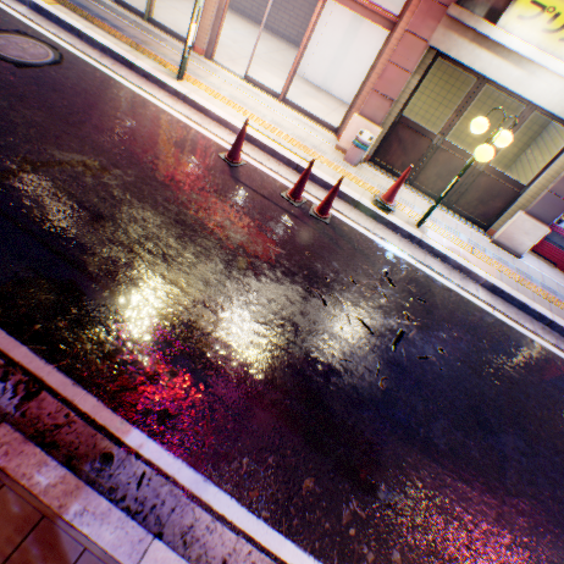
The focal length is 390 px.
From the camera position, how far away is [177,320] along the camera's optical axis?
170 inches

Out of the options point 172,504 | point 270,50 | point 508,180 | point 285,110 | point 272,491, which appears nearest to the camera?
point 172,504

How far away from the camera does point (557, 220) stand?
869cm

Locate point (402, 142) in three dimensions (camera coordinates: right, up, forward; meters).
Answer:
(2.61, 3.08, 8.41)

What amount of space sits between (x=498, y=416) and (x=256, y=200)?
466cm

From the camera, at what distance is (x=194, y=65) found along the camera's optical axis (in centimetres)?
887

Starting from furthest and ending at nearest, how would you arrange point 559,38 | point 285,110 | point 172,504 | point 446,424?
1. point 285,110
2. point 559,38
3. point 446,424
4. point 172,504

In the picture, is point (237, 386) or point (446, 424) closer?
point (237, 386)

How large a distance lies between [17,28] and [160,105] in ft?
10.5

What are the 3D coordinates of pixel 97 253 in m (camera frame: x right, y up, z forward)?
(-2.15, 0.35, 4.45)

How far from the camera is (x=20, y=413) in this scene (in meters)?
3.12

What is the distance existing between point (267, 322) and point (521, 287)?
567cm

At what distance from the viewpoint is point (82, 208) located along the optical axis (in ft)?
15.8

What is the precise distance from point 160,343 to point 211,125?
5228mm

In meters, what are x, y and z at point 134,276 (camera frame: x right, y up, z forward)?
(-1.70, 0.08, 4.45)

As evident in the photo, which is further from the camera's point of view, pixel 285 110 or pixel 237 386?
pixel 285 110

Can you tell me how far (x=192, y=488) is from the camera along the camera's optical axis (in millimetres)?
3325

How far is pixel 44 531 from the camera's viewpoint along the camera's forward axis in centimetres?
260

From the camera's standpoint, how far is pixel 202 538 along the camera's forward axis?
312 cm

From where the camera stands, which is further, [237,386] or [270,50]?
[270,50]

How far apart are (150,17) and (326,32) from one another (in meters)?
4.78

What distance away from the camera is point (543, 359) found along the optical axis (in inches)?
267

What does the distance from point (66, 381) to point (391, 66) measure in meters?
7.72
